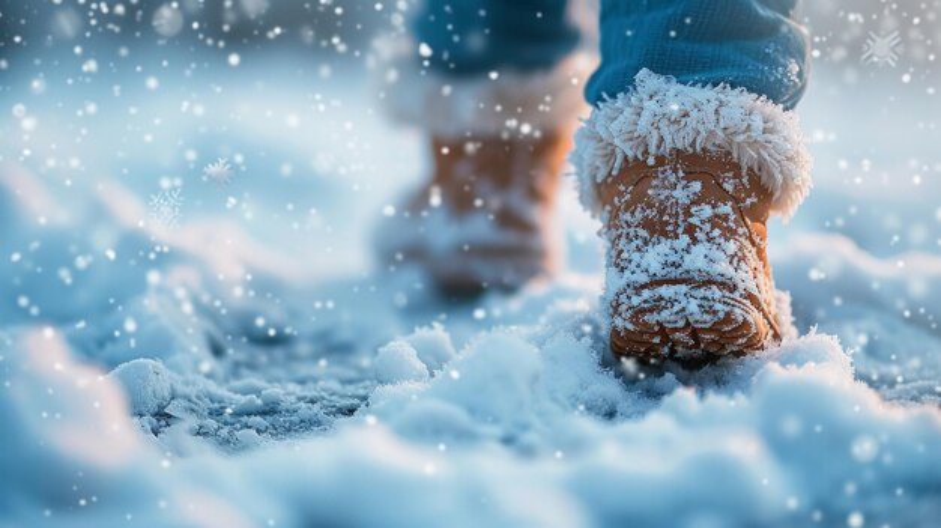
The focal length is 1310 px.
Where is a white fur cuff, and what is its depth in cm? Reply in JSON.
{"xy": [695, 130], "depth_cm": 74.7}
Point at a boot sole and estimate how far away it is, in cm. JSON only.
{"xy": [692, 324], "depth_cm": 69.6}
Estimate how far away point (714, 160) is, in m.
0.749
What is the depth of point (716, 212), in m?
0.729
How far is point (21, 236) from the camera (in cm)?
94.0
